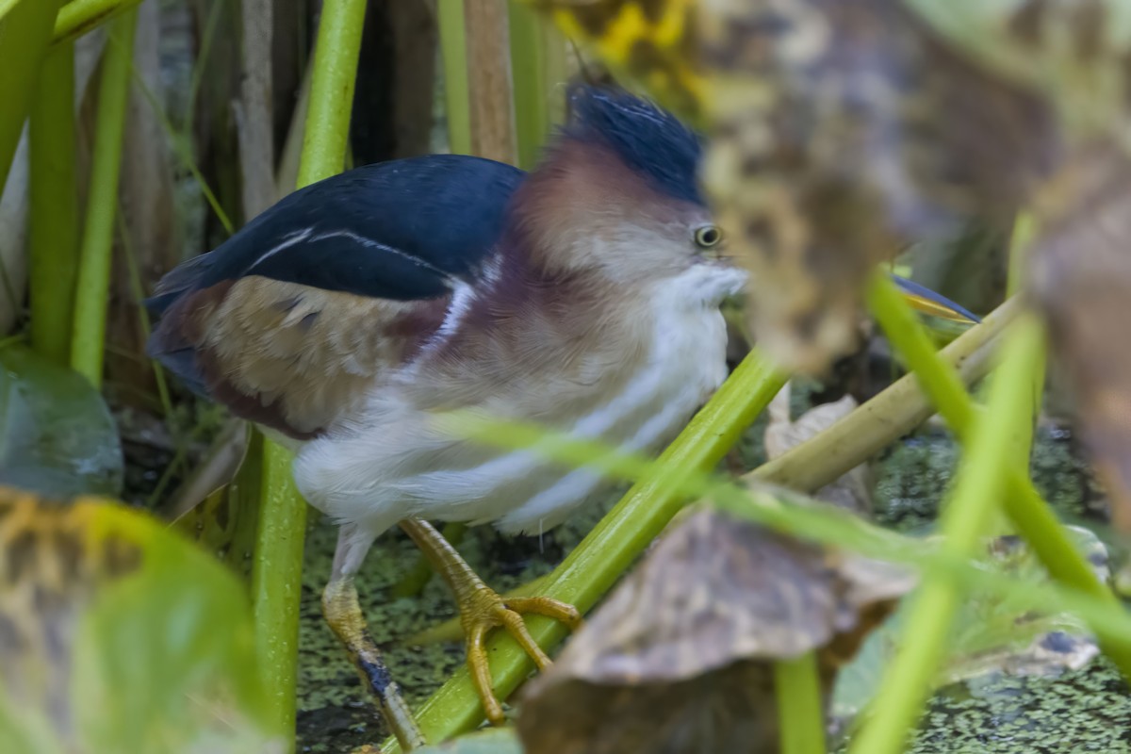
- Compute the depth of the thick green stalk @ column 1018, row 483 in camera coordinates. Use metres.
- 0.460 m
